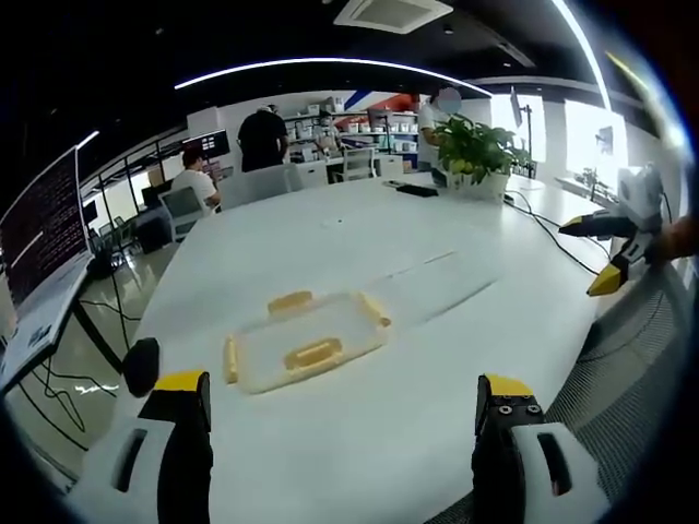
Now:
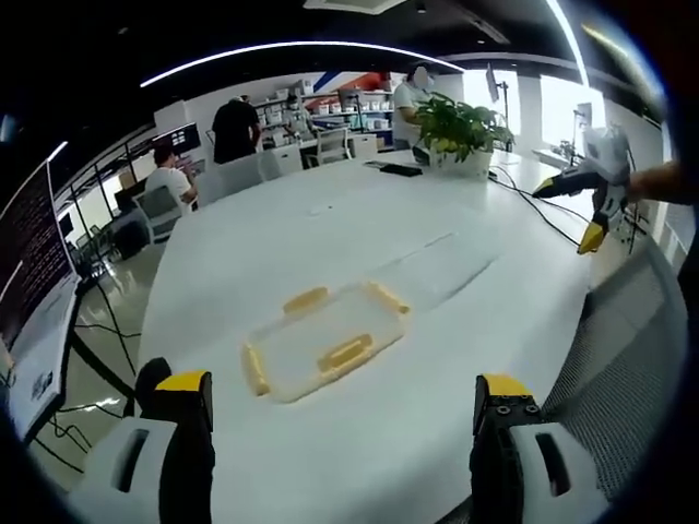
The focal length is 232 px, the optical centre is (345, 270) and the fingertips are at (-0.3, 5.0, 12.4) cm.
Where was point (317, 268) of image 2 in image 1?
[314, 274]
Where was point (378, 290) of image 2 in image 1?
[364, 301]
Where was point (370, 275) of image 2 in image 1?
[363, 287]
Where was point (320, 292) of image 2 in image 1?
[304, 295]
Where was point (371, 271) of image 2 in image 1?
[366, 283]
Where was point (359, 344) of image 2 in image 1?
[328, 347]
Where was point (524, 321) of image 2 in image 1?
[518, 345]
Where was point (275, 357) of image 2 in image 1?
[253, 351]
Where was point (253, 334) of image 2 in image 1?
[240, 329]
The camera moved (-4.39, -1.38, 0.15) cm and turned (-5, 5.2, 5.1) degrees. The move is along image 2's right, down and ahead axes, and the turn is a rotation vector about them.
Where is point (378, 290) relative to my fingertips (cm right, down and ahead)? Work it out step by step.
Match in image 1: (364, 301)
Lens distortion: small
Without the rotation = (364, 301) rotated by (5, -5.2, -5.1) degrees = (345, 280)
Shift in x = 345 - 378 = -33 px
Pixels from centre = 345 - 345 = 0 px
Depth = (focal length * move right - pixels from centre * move ahead) / shift = (232 * (-4.39) - 0 * 0.15) / (-33) = (-1018.48 - 0) / (-33) = -1018.48 / (-33) = 30.9 cm
Right of the camera = (x - centre x) * depth / focal length = (378 - 345) * 30.9 / 232 = 4.4 cm
Down from the camera = (y - centre y) * depth / focal length = (290 - 270) * 30.9 / 232 = 2.7 cm
Offset = (right, down, depth) - fingertips = (4.4, 2.7, 30.9) - (-0.3, 5.0, 12.4) = (4.7, -2.3, 18.5) cm
Would closing now pinch that exact spot? no
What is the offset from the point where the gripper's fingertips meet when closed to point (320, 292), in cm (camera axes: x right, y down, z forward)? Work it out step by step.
Match in image 1: (304, 295)
Lens distortion: small
Without the rotation = (304, 295) rotated by (5, -5.2, -5.1) degrees = (284, 280)
Shift in x = 284 - 320 = -36 px
Pixels from centre = 284 - 345 = -61 px
Depth = (focal length * move right - pixels from centre * move ahead) / shift = (232 * (-4.39) - (-61) * 0.15) / (-36) = (-1018.48 - (-9.15)) / (-36) = -1009.33 / (-36) = 28.0 cm
Right of the camera = (x - centre x) * depth / focal length = (320 - 345) * 28.0 / 232 = -3.0 cm
Down from the camera = (y - centre y) * depth / focal length = (292 - 270) * 28.0 / 232 = 2.7 cm
Offset = (right, down, depth) - fingertips = (-3.0, 2.7, 28.0) - (-0.3, 5.0, 12.4) = (-2.7, -2.3, 15.6) cm
Would closing now pinch that exact spot? no
